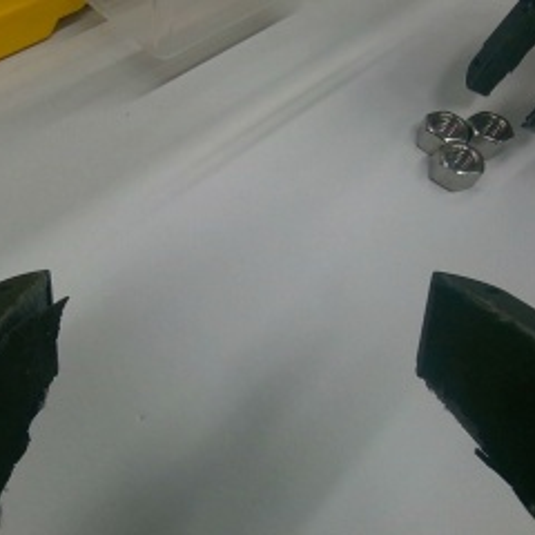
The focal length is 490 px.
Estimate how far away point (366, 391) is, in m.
0.185
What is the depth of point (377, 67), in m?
0.280
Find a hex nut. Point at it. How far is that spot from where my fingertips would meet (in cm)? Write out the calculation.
Where the fingertips would meet: pixel (237, 299), depth: about 11.4 cm
Hex nut: pixel (493, 132), depth: about 24.1 cm
Ahead = object depth - fingertip depth = 24.1 - 11.4 = 12.7 cm
Right of the fingertips: about 14.0 cm
Down from the fingertips: about -7.5 cm
Straight-line distance = sqrt(ahead^2 + right^2 + down^2) = sqrt(12.7^2 + 14.0^2 + (-7.5)^2) = 20.3 cm
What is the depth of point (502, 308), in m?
0.077
